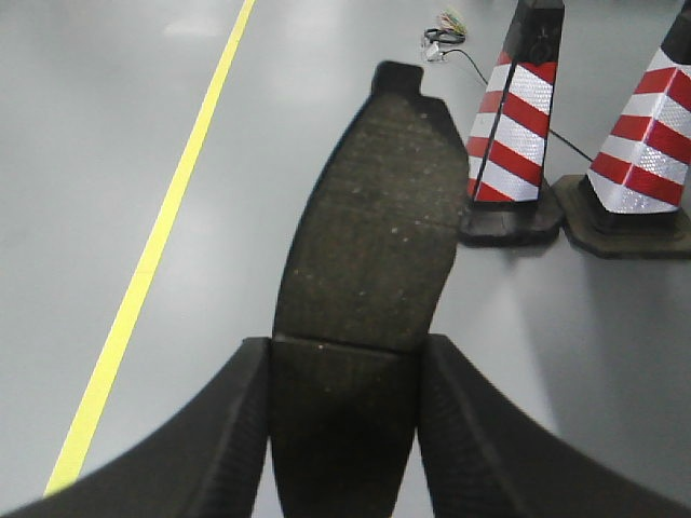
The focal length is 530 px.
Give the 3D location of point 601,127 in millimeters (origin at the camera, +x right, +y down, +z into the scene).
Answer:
(967, -428, 2032)

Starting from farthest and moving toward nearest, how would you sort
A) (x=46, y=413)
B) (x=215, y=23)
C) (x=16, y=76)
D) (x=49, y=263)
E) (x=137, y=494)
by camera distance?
(x=215, y=23) > (x=16, y=76) > (x=49, y=263) > (x=46, y=413) > (x=137, y=494)

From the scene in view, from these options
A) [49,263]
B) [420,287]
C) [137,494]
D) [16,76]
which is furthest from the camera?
[16,76]

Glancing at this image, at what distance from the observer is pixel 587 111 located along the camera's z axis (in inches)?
83.70

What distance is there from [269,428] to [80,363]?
131.8cm

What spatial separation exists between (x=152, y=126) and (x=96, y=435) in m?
1.25

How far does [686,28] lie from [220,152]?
1.42m

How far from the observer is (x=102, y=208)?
168.0cm

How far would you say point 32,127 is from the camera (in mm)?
2036

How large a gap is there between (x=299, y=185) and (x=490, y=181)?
617mm

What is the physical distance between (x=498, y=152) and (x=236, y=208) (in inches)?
31.53

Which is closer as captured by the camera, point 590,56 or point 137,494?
point 137,494

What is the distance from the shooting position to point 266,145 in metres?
1.95

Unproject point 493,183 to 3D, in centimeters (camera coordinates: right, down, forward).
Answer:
(41.8, -16.1, 151.1)

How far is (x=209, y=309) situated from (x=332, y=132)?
2.979 ft

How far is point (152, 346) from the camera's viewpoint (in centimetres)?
129.9

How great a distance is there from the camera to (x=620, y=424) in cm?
116.2

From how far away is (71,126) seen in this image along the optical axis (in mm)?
2039

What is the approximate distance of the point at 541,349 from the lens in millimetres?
1301

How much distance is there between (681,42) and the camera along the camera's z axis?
4.189 ft

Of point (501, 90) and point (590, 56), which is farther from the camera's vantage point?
point (590, 56)

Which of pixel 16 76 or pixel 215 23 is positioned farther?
pixel 215 23

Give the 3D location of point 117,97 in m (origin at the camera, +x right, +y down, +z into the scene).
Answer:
(-0.939, -0.590, 2.207)
